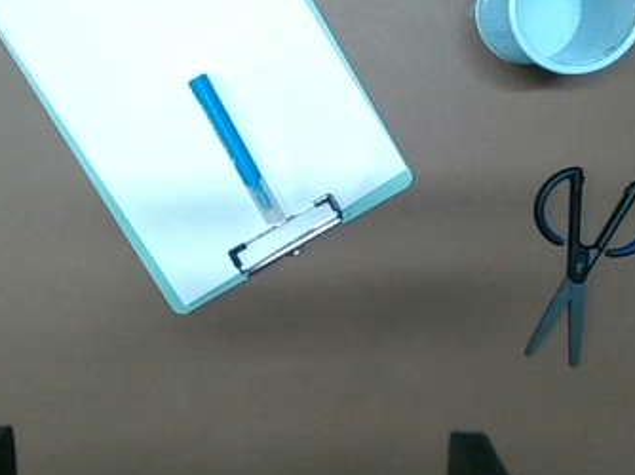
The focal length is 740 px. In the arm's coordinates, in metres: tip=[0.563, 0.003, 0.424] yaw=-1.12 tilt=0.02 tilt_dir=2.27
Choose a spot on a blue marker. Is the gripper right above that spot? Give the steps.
Blue marker: pixel (200, 84)
Going straight down, the gripper lands at: (280, 194)
Error right in the image ≈ -0.060 m
Error up in the image ≈ 0.088 m
Image right, in the arm's axes = (cos(yaw), sin(yaw)) = (cos(-1.12), sin(-1.12)) = (0.436, -0.900)
Image up, in the arm's axes = (-sin(yaw), cos(yaw)) = (0.900, 0.436)
Move = error right × image right + error up × image up = -0.060 × (0.436, -0.900) + 0.088 × (0.900, 0.436) = (0.053, 0.092) m
Goal = tip + move = (0.563, 0.003) + (0.053, 0.092) = (0.616, 0.095) m
Distance to move = √(0.053² + 0.092²) = 0.106 m
Lined up (within 0.02 m)? 0.106 ≥ 0.02, so no
